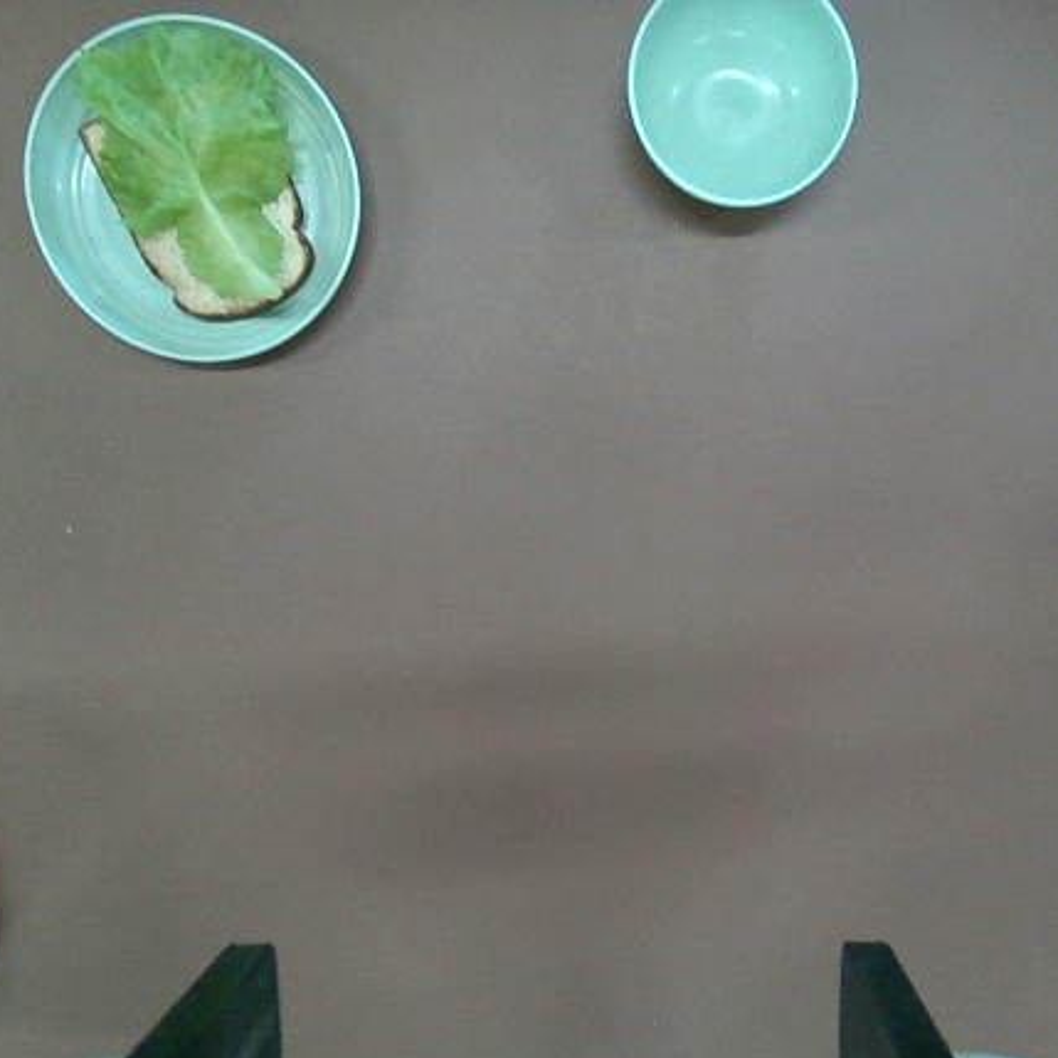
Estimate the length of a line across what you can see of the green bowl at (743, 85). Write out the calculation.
Actual size ≈ 13.4 cm
Edge pixels: (630, 103), (854, 103)
Size in the image = 854 - 630 = 224 px
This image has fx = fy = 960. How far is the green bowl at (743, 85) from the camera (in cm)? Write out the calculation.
Depth = focal length × actual size / size in the image = 960 × 13.4 / 224 = 57.4 cm
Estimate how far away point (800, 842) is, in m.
0.699
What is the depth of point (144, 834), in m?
0.673
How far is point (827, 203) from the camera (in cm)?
61.8
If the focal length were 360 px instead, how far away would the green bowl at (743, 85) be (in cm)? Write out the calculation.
Depth = focal length × actual size / size in the image = 360 × 13.4 / 224 = 21.5 cm
